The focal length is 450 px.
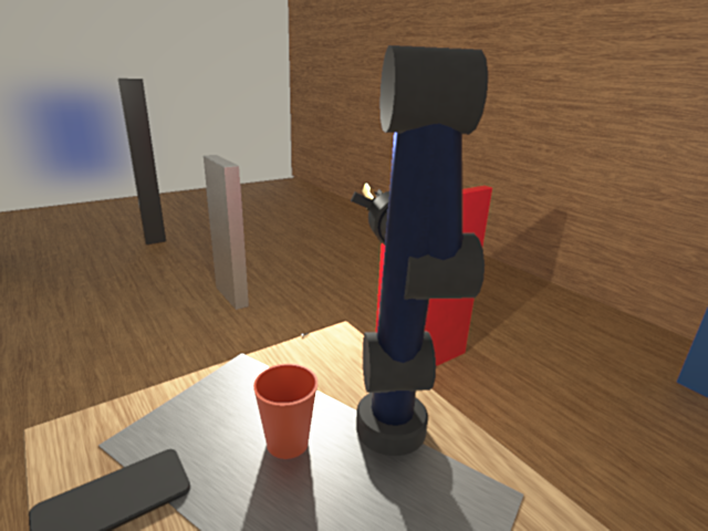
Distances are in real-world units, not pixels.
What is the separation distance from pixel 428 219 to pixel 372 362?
0.19 meters

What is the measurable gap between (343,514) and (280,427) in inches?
4.75

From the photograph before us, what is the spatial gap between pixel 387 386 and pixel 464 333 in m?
1.71

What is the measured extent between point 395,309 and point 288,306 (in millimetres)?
2154

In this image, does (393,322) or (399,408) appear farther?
(399,408)

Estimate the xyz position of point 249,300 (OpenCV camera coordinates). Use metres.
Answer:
(-0.621, 0.207, 2.664)

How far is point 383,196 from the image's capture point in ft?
2.09

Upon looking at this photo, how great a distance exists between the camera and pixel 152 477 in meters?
0.53

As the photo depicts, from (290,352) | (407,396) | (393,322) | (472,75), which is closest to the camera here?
(472,75)

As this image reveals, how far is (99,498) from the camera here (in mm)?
505

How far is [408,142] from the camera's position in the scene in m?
0.42

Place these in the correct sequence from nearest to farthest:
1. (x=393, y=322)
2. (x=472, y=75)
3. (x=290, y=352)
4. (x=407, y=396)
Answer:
(x=472, y=75) < (x=393, y=322) < (x=407, y=396) < (x=290, y=352)

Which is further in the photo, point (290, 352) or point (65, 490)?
point (290, 352)

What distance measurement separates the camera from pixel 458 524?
50.0 centimetres

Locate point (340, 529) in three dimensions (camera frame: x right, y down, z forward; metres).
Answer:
(-0.015, 0.288, 0.490)

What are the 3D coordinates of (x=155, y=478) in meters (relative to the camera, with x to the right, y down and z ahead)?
(-0.235, 0.252, 0.531)

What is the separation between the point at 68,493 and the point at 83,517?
43mm

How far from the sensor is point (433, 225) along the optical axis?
454 millimetres

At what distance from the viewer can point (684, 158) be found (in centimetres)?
229.4

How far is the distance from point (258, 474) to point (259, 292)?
7.399 feet

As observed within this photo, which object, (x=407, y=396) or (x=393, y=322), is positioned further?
(x=407, y=396)

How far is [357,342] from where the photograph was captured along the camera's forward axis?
2.695 ft

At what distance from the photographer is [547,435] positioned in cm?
176.8
